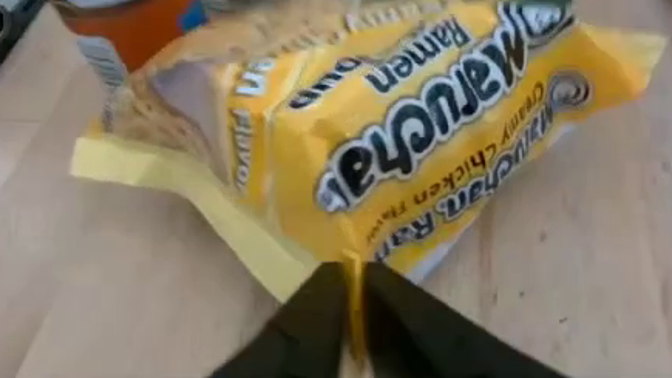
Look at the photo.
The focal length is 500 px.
Measure the surface at (x=286, y=30) to the packet at (x=424, y=118), straight line. Report lengths in metres.
0.048 m
How far is the surface at (x=396, y=252) from where the picture was taken (metres)?
0.122 m
nearer the camera? the surface at (x=25, y=42) or the packet at (x=424, y=118)
The packet at (x=424, y=118)
how much deeper in the frame is the surface at (x=286, y=30) than the surface at (x=300, y=310)
Report lengths in metres.
0.059 m
what is distance of the surface at (x=105, y=165) to the camera
Report lengths in metres.
0.150 m
Camera distance of the surface at (x=274, y=246) (metres)?
0.122 m
